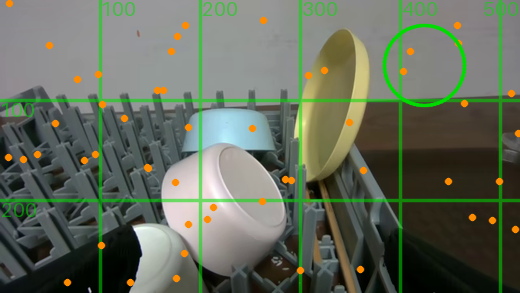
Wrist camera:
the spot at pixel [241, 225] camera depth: 190mm.
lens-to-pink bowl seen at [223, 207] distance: 187mm.
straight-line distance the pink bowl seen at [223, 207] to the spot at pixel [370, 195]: 118mm.
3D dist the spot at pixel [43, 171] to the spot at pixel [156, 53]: 299mm.
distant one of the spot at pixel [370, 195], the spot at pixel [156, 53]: The spot at pixel [156, 53].
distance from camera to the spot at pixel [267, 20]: 527mm.
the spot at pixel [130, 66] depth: 557mm.
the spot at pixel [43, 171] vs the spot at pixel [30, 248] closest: The spot at pixel [30, 248].
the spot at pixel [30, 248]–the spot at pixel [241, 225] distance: 260mm.
